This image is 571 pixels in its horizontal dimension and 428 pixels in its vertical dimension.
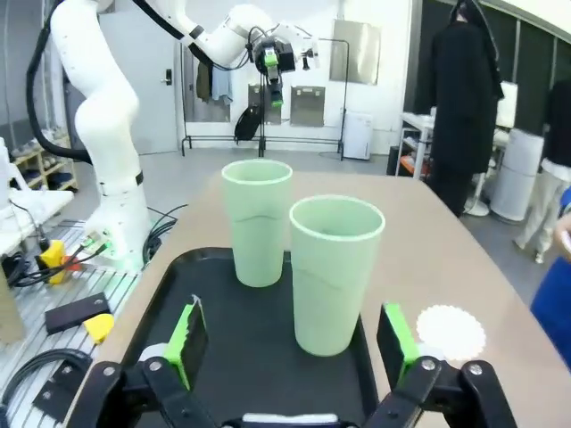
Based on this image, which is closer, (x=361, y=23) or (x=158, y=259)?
(x=158, y=259)

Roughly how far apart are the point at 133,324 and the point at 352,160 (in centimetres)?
375.3

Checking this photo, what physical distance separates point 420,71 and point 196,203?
390.0 centimetres

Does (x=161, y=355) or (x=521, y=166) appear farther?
(x=521, y=166)

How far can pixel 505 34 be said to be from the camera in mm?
3116

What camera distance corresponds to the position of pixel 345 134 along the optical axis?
386.9cm

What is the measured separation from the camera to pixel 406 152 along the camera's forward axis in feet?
10.618

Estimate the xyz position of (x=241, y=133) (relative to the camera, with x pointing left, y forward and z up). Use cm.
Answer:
(58.8, 381.6, 109.0)

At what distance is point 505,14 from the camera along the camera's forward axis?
9.755 ft

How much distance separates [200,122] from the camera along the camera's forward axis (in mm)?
3892

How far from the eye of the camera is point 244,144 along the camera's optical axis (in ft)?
13.381

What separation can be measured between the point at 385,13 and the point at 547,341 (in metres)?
4.181

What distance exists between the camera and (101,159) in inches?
23.42

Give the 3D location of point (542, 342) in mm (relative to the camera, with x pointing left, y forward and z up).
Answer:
(-346, 322, -164)

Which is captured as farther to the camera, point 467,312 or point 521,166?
point 521,166

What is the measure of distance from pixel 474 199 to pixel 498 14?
277.8cm

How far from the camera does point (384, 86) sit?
3.746m
